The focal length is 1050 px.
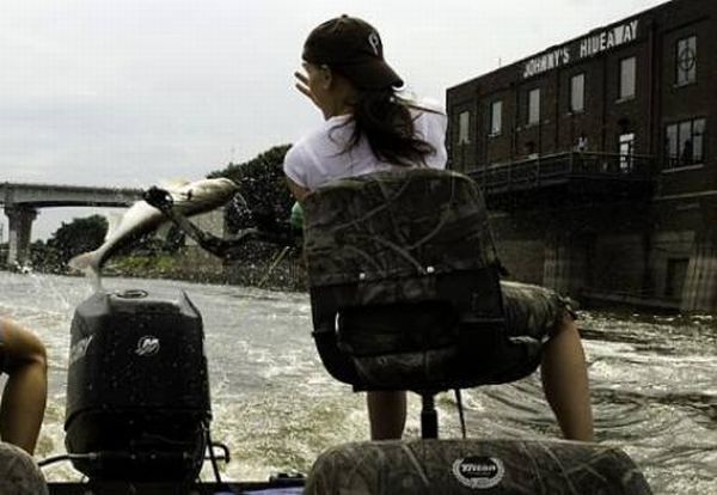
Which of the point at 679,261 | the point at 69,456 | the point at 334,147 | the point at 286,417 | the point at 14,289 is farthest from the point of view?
the point at 679,261

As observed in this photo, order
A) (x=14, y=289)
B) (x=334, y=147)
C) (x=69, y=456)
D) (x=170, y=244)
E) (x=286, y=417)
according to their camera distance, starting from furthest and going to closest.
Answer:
(x=14, y=289), (x=286, y=417), (x=170, y=244), (x=69, y=456), (x=334, y=147)

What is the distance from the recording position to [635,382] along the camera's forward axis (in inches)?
481

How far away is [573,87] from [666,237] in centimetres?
1032

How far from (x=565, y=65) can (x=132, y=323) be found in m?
43.8

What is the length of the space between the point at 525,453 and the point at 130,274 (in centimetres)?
2979

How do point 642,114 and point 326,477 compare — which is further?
point 642,114

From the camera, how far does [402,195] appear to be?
8.03ft

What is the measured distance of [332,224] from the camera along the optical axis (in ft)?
8.15

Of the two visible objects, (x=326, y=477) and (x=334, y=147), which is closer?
(x=326, y=477)

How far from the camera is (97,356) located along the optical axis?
348cm

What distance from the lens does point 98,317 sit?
3.56 metres

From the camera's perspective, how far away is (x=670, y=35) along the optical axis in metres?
38.4

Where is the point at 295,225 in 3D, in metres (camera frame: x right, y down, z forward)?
(-0.17, -0.06, 2.88)

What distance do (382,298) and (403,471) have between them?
0.47m

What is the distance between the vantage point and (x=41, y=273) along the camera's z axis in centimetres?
4541

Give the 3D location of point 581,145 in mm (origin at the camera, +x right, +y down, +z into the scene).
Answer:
(9174, -4206, 43219)

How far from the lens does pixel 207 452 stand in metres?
3.91

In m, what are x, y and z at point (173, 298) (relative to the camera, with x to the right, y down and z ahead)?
(-0.67, 0.18, 3.80)

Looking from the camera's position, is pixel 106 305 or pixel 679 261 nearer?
pixel 106 305

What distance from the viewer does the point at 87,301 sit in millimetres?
3811

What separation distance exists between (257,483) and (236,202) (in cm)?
110

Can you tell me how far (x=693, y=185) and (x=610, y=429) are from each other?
29.2 metres
